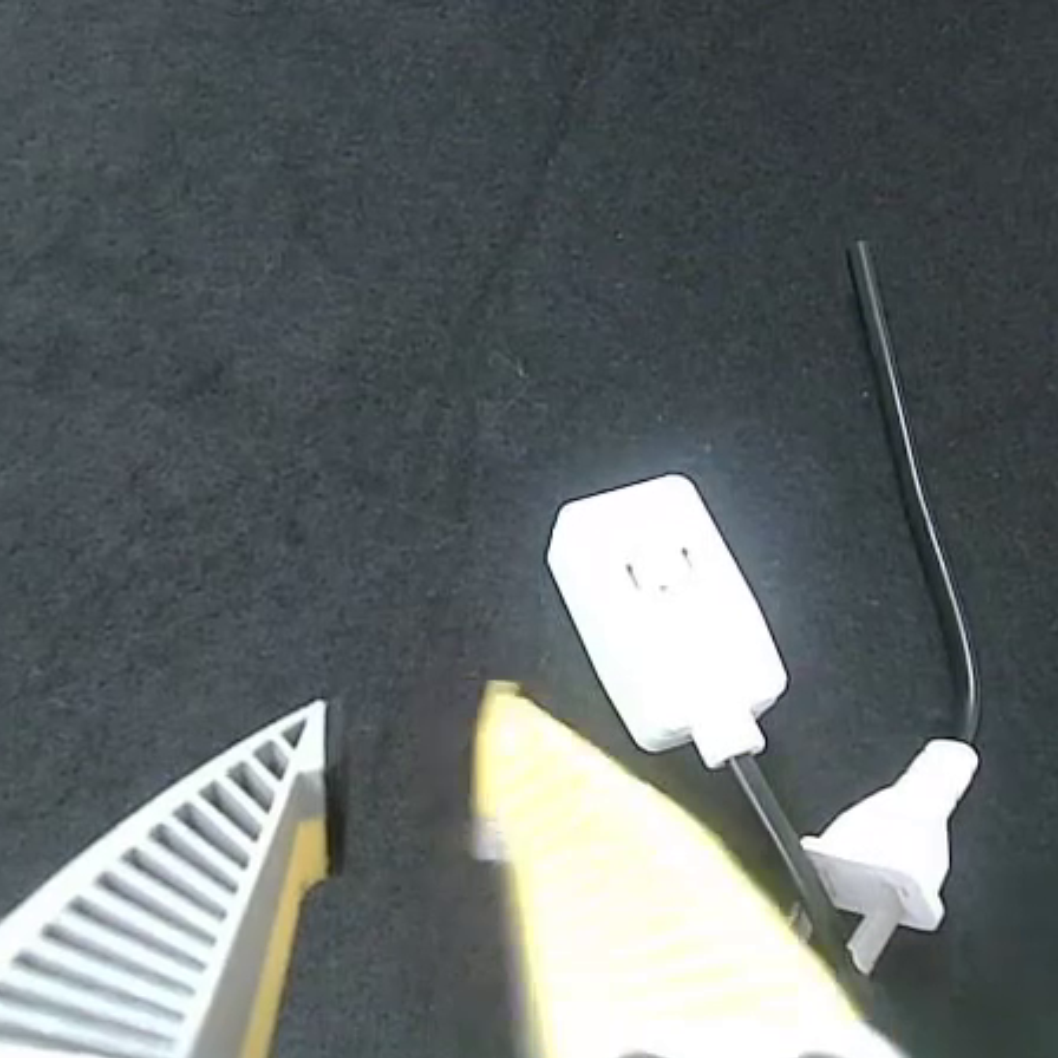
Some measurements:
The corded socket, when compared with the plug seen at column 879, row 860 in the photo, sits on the left.
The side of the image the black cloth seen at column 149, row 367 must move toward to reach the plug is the right.
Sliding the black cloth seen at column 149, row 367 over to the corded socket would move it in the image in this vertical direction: down.
